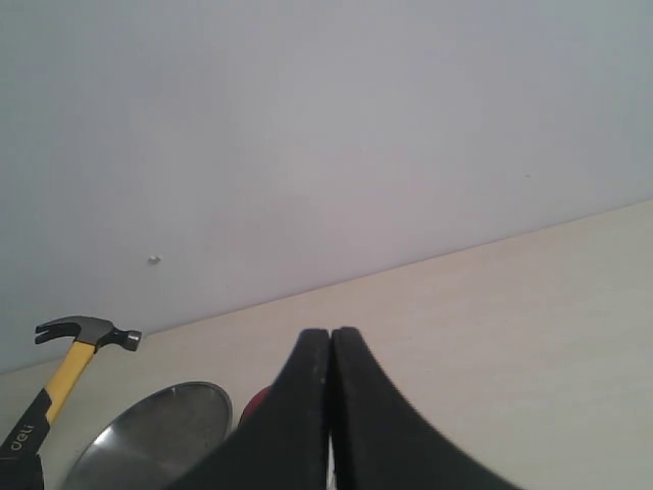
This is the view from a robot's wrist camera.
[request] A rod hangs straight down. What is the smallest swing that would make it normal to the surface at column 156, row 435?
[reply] 7 degrees
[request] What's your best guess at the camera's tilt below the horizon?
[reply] 25 degrees
